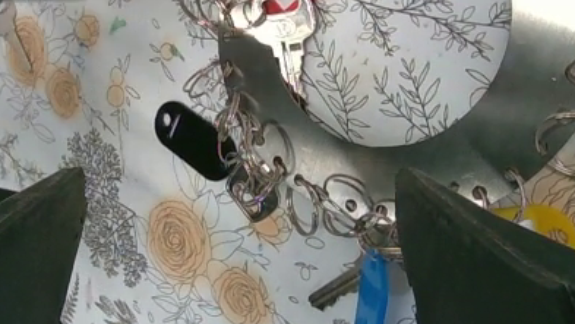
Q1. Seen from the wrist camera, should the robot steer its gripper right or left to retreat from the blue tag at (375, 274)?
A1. Left

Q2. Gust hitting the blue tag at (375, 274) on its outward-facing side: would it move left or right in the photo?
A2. Left

